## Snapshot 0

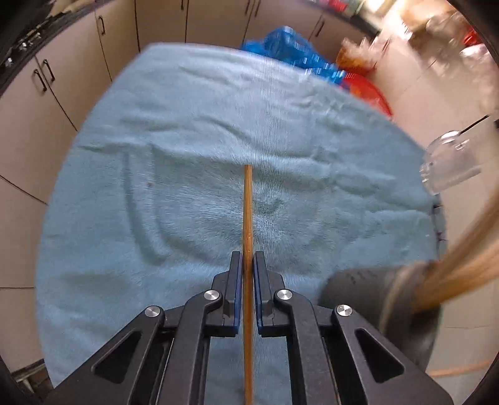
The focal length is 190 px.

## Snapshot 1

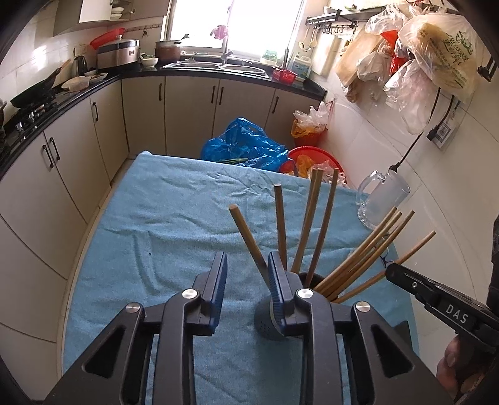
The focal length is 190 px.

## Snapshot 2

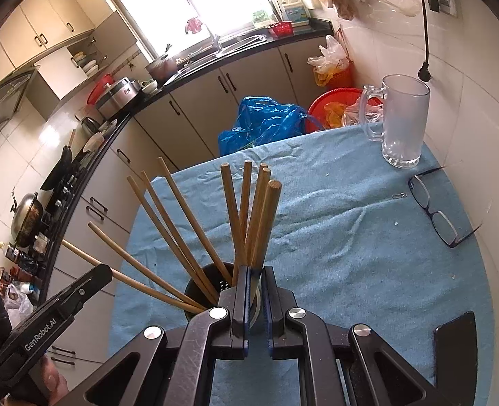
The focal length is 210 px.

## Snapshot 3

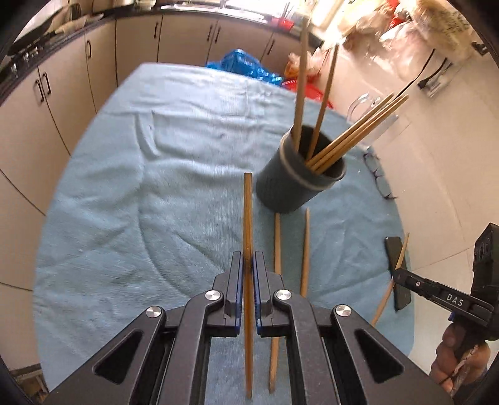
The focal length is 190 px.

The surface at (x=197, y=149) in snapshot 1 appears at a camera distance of 141.1 centimetres.
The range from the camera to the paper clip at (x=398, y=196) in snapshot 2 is 27.5 centimetres.
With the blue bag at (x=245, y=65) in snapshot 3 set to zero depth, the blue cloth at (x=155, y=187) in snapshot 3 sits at -41.3 centimetres.
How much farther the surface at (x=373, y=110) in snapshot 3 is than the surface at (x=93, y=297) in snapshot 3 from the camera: 3.7 centimetres.
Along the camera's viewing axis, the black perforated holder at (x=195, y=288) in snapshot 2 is 21.9 centimetres out.
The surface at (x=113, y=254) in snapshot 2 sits 95.2 centimetres from the camera.
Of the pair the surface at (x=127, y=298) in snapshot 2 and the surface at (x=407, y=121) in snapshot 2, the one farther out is the surface at (x=127, y=298) in snapshot 2.
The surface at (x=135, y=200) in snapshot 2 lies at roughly 121.4 centimetres from the camera.
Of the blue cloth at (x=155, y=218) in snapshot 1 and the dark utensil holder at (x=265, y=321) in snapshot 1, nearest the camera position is the dark utensil holder.
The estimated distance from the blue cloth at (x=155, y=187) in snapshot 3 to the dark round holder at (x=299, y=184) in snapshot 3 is 17.4 centimetres.
